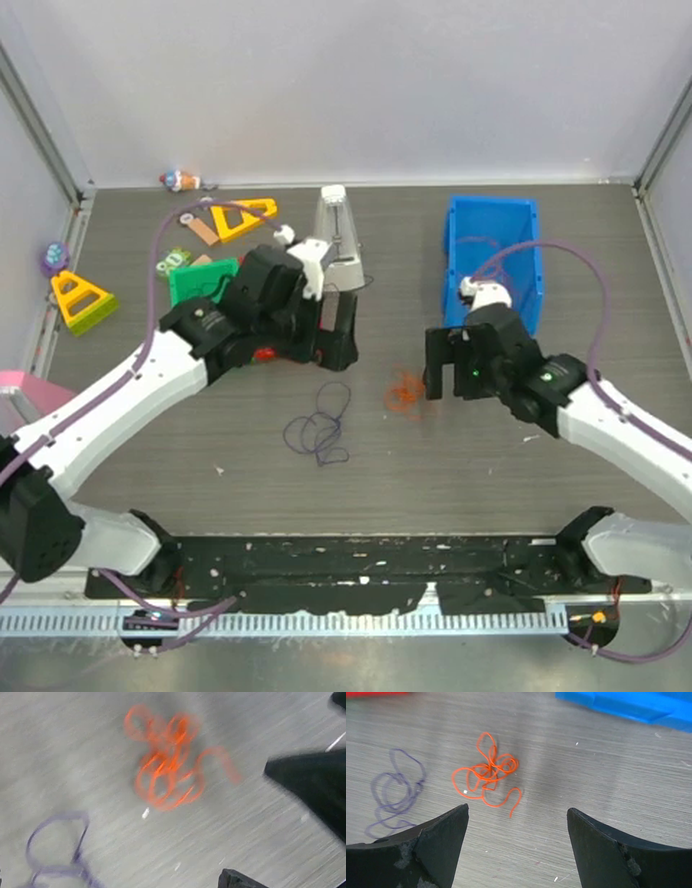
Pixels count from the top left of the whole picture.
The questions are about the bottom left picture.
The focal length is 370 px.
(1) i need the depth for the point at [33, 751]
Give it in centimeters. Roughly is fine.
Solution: 30
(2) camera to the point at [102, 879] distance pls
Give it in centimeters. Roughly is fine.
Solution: 33
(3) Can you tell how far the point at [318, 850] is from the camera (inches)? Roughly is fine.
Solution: 17
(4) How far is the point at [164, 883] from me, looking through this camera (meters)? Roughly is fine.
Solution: 0.35
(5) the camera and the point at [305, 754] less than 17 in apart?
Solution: Yes
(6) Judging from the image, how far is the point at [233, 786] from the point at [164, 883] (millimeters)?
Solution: 120
